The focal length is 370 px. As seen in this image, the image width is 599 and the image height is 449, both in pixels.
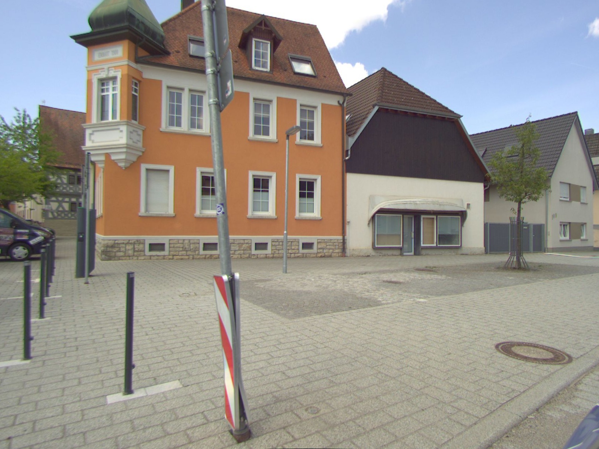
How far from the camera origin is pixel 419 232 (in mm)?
19285

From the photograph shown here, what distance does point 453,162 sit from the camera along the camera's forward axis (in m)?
20.0

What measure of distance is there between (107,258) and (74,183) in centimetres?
3314

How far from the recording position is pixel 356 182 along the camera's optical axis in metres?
18.1

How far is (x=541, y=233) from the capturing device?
2306 centimetres

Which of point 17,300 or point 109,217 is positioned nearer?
point 17,300

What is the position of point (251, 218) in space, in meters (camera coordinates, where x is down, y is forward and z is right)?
(-0.25, 16.36, -2.09)

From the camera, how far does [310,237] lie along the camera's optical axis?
1724 cm

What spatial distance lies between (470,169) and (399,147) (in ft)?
15.7

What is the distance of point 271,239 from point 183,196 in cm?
412

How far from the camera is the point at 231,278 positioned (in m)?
9.77

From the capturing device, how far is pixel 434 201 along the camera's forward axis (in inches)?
737

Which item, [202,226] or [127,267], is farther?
[202,226]

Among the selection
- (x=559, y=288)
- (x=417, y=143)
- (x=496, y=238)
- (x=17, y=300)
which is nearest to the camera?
(x=17, y=300)

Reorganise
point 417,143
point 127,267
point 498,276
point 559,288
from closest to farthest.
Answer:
point 559,288
point 498,276
point 127,267
point 417,143

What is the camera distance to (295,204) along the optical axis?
1705cm

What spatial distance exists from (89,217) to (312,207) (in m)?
10.3

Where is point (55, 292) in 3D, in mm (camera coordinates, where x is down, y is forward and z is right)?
(1356, 7856, -5052)

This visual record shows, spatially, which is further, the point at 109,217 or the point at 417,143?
the point at 417,143

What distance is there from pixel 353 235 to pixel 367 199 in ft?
6.03

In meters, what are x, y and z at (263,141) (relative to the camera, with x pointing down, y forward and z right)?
(-3.54, 16.56, -1.60)

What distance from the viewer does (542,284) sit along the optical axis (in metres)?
9.10

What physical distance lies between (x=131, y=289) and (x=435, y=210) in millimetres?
16008
